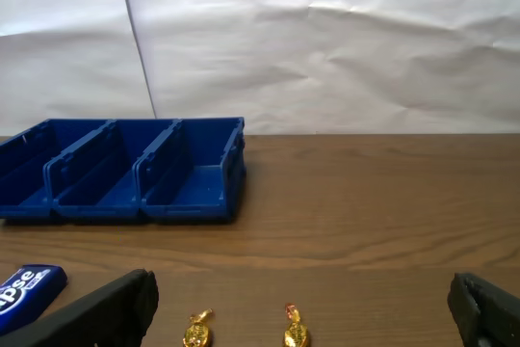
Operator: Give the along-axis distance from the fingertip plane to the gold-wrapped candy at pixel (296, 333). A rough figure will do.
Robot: 3 inches
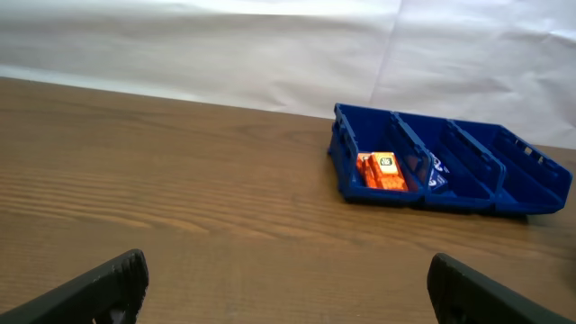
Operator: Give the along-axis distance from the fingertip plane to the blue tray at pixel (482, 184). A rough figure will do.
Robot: 11 inches
